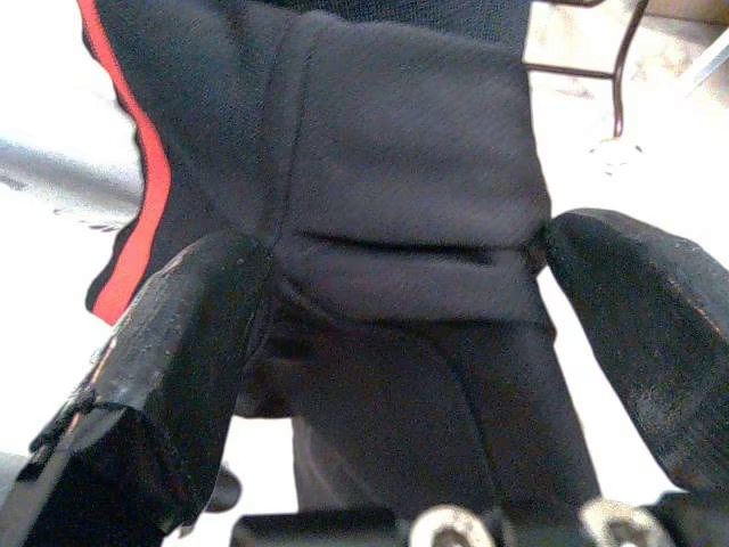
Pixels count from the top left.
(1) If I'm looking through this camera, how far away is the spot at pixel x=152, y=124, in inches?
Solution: Roughly 4.6 in.
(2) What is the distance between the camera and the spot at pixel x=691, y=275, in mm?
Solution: Roughly 66 mm.
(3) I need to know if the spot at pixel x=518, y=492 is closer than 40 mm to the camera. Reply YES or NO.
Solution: NO.
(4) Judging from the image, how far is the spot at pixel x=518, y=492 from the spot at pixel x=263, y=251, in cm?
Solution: Roughly 7.8 cm.
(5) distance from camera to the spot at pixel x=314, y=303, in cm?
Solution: Roughly 10.9 cm.
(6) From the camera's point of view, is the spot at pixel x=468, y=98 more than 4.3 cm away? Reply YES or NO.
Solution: YES.
